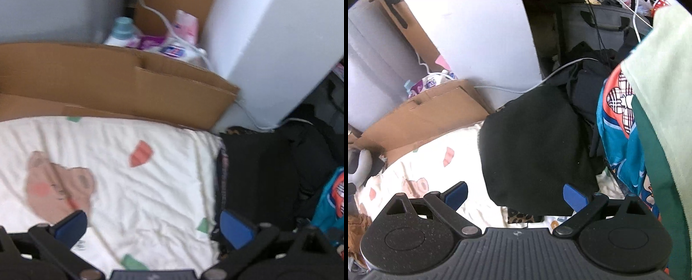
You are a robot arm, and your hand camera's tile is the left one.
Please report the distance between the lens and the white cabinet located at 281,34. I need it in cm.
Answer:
Around 33.8 centimeters.
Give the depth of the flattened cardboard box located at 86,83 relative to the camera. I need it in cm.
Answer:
Around 49.3 centimeters.
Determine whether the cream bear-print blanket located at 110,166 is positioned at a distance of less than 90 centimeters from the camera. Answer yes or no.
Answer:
Yes.
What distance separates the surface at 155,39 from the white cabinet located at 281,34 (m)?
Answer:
Around 0.280 meters.
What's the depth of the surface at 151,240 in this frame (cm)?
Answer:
Around 42.9 centimeters.
